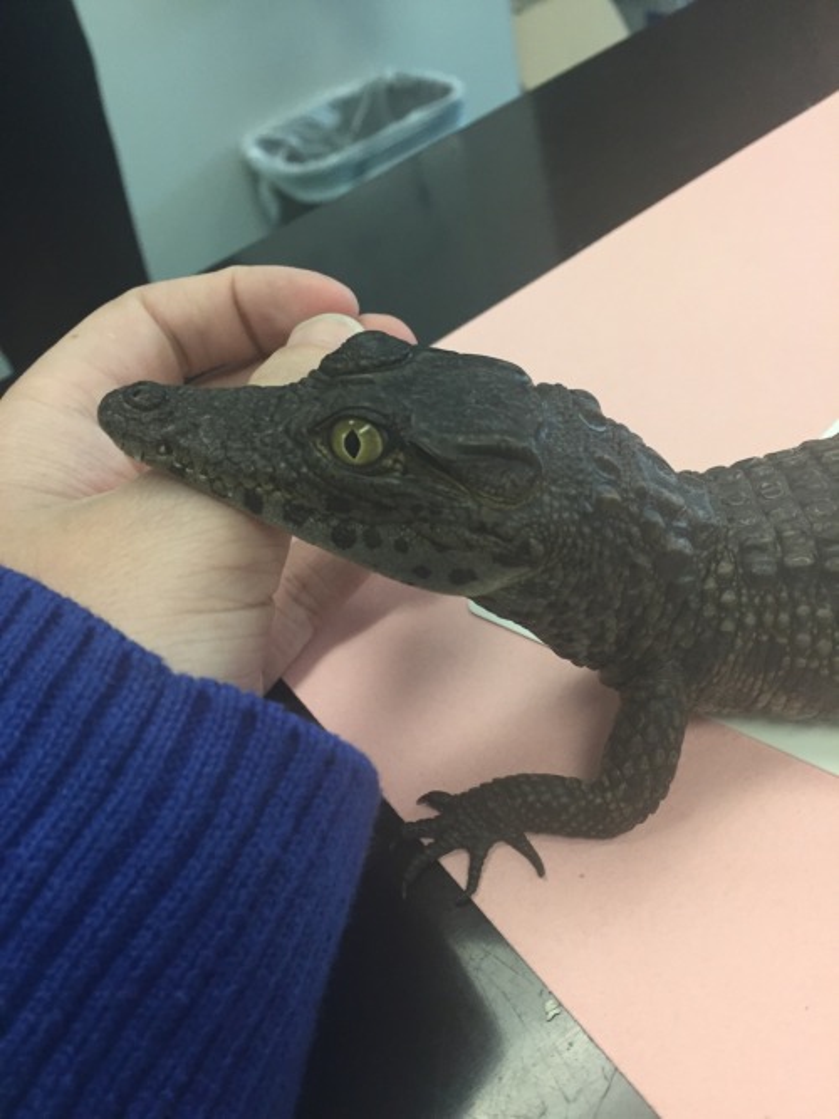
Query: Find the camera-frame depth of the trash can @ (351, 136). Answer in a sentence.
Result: The estimated depth of the trash can @ (351, 136) from the camera is 2395 mm.
